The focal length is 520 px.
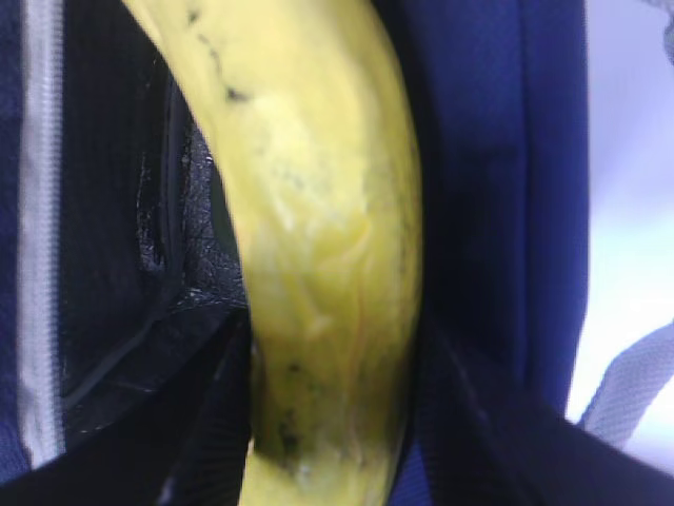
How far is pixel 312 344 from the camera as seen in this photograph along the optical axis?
92 millimetres

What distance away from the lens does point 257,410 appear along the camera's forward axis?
100 millimetres

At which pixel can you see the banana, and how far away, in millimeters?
[317,244], 89 millimeters

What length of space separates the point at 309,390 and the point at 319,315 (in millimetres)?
14

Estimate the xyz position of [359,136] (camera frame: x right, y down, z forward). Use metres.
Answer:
(0.003, -0.016, 0.085)

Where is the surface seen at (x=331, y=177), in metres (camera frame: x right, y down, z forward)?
(-0.001, -0.009, 0.086)

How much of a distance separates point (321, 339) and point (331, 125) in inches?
1.47

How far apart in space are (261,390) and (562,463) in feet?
0.180

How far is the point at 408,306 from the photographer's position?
98 millimetres

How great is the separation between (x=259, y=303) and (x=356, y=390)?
0.024 m

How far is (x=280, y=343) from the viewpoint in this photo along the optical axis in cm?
9.3

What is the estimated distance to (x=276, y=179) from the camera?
86 millimetres

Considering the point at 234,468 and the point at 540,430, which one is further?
the point at 234,468

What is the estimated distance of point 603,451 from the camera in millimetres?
66

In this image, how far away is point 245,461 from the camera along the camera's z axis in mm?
104

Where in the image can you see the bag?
[527, 190]

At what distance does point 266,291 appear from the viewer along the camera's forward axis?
93 mm
